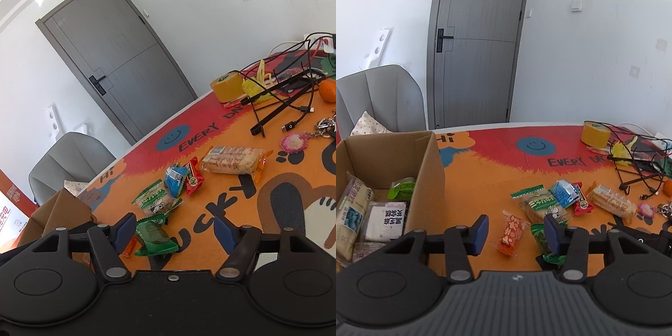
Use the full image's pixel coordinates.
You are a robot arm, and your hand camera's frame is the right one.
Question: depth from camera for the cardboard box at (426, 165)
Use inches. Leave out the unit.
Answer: 7.2

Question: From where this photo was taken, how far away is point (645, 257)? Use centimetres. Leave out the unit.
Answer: 5.6

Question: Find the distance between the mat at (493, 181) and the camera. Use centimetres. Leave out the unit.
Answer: 33.0

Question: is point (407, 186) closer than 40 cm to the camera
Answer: Yes.

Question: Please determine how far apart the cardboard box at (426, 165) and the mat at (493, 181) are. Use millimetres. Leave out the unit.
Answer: 160

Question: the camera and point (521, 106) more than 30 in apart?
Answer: Yes.

